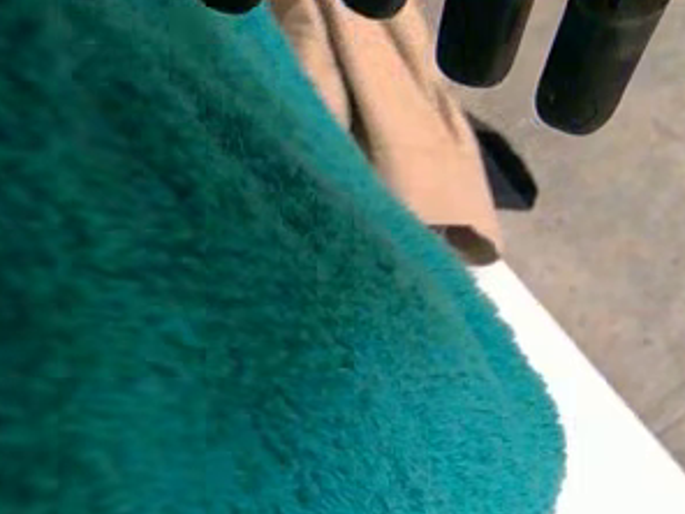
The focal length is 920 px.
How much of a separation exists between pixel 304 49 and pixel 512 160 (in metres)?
0.227

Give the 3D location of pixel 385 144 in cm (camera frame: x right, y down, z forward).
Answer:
(1.7, -4.7, 40.1)

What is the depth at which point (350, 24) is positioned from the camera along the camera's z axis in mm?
415

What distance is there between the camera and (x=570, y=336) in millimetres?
688

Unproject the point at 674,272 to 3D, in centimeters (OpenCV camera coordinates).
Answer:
(22.4, 1.2, 66.5)

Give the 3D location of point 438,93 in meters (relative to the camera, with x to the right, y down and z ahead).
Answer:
(0.045, -0.078, 0.459)

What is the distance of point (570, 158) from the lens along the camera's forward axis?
0.718 metres

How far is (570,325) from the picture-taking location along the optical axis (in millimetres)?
689

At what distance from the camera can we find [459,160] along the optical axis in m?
0.428

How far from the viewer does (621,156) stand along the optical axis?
0.700 metres

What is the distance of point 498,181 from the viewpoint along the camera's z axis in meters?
0.573

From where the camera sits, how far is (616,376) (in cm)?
66.7

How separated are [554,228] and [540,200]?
0.082 feet

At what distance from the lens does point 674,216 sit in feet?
2.207
